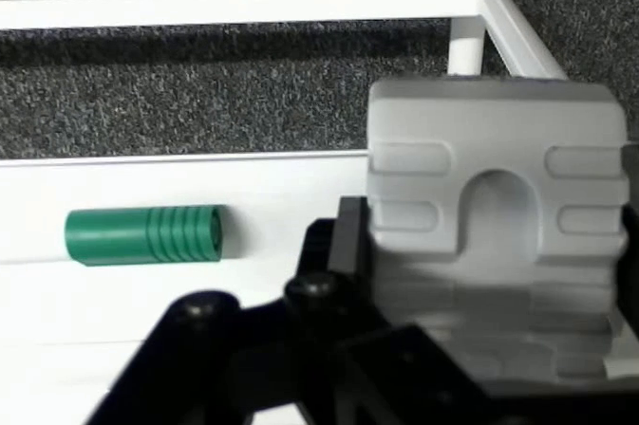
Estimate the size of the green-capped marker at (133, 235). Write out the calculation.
Physical size ≈ 4.4 cm
Opposite edges: (64, 238), (221, 233)
Size in pixels = √((221 - 64)² + (238 - 233)²) = 157 px
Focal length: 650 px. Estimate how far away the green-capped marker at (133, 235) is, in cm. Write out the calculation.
Distance from the camera = focal length · physical size / size in pixels = 650 · 4.4 / 157 = 18.2 cm
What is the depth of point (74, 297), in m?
0.210
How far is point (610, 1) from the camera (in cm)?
83.9
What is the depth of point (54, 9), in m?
0.597
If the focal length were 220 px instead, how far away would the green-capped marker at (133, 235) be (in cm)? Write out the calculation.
Distance from the camera = focal length · physical size / size in pixels = 220 · 4.4 / 157 = 6.2 cm
